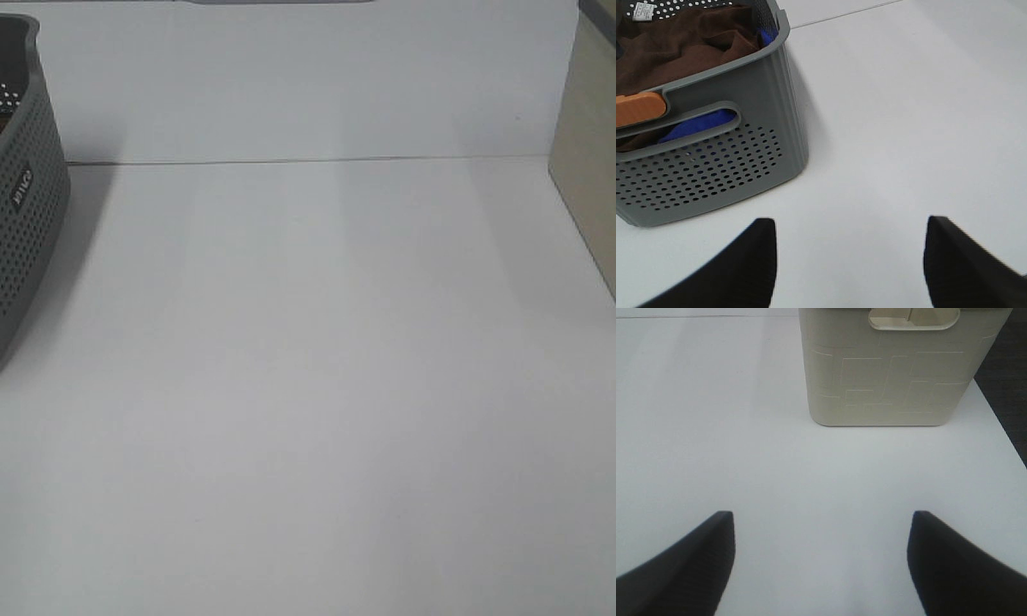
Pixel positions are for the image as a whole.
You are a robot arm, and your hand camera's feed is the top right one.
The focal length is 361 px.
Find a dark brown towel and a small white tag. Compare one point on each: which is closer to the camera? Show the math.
Dark brown towel: at (685, 51), depth ~ 48.8 cm
Small white tag: at (643, 10), depth ~ 55.5 cm
Depths: 48.8 < 55.5
Closer: dark brown towel
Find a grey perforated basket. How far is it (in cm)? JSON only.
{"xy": [725, 171], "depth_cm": 38.8}
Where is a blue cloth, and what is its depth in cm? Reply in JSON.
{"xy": [700, 124], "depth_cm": 34.1}
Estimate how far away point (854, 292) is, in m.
0.36
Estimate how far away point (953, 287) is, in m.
0.10
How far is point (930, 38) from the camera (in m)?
0.65
